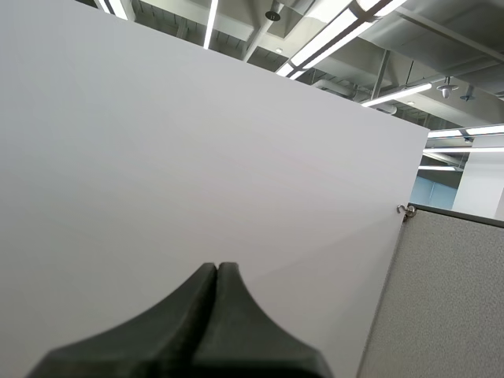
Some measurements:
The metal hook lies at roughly 56.2 cm from the camera.
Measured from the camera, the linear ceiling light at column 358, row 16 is 194.4 cm away.
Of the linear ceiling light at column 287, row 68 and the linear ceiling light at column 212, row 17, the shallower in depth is the linear ceiling light at column 212, row 17.
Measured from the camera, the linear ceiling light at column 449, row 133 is 384.4 cm away.
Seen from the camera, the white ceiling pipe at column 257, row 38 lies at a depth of 366.2 cm.
